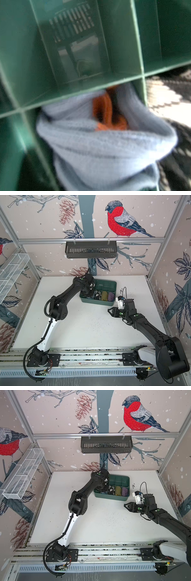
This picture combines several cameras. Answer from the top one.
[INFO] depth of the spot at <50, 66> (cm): 10.8
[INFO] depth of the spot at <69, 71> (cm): 11.2
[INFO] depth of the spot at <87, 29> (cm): 10.5
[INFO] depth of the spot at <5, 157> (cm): 11.5
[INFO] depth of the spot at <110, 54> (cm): 10.5
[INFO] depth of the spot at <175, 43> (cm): 9.1
